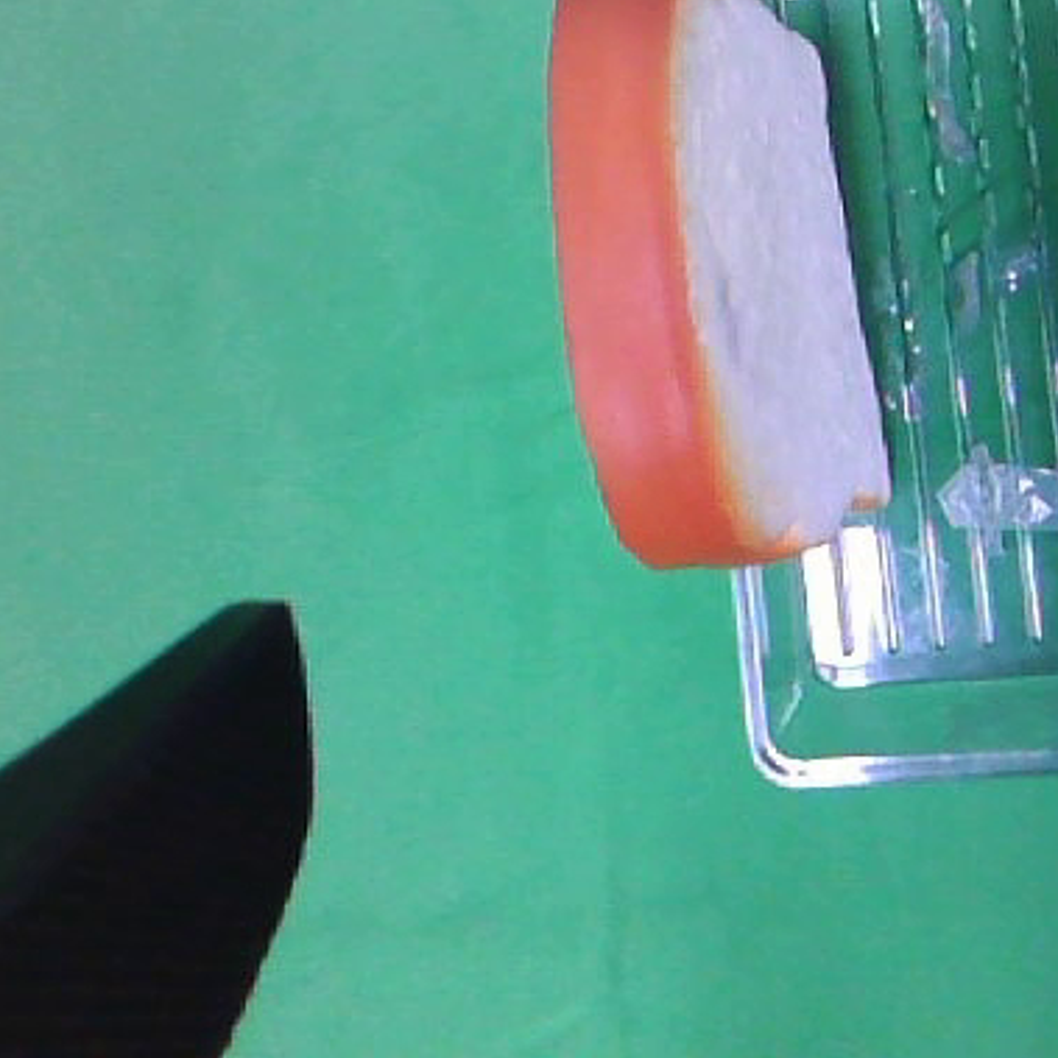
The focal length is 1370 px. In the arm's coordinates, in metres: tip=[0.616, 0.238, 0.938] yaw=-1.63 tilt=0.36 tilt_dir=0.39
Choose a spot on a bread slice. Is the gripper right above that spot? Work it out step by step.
Bread slice: pixel (721, 375)
Spot straight below the gripper: (822, 491)
Gap right in the picture ≈ -0.012 m
Gap up in the picture ≈ 0.022 m
Picture right, in the arm's axes = (cos(yaw), sin(yaw)) = (cos(-1.63), sin(-1.63)) = (-0.059, -0.998)
Picture up, in the arm's axes = (-sin(yaw), cos(yaw)) = (0.998, -0.059)
Move = gap right × picture right + gap up × picture up = -0.012 × (-0.059, -0.998) + 0.022 × (0.998, -0.059) = (0.023, 0.011) m
Target = tip + move = (0.616, 0.238) + (0.023, 0.011) = (0.639, 0.249) m
Distance to move = √(0.023² + 0.011²) = 0.025 m
Lined up (within 0.02 m)? 0.025 ≥ 0.02, so no
